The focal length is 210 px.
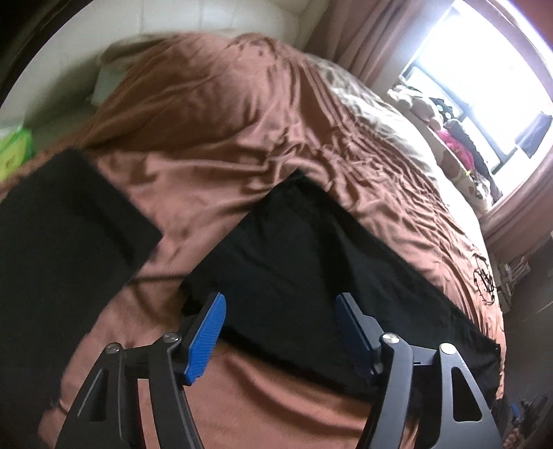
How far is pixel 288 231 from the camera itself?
27.9 centimetres

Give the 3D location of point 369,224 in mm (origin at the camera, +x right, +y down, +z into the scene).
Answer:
(171, -27, 368)

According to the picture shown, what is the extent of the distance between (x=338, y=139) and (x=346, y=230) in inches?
11.80

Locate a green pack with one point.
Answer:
[15,148]

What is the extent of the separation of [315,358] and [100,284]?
22.6 cm

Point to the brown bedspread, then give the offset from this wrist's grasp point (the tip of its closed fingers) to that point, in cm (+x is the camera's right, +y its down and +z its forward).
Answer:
(214,145), offset (-9.6, -17.9, 16.6)

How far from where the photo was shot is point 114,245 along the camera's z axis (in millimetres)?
156

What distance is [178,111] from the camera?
24.6 cm

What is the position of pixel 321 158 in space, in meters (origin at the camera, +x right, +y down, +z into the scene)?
(0.090, -0.164, 0.403)

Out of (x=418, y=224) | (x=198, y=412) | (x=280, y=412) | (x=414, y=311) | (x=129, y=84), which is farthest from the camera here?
(x=418, y=224)

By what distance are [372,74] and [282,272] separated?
138.5 cm

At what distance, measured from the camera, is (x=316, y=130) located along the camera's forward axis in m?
0.48

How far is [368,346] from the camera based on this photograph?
0.07 metres

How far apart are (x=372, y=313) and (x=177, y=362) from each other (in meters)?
0.27

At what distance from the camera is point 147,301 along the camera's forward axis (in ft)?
0.58

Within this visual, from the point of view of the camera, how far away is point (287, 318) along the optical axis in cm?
21.9

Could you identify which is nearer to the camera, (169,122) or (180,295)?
(180,295)

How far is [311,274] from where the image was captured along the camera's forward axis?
261 millimetres

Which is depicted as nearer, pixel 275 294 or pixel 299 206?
pixel 275 294
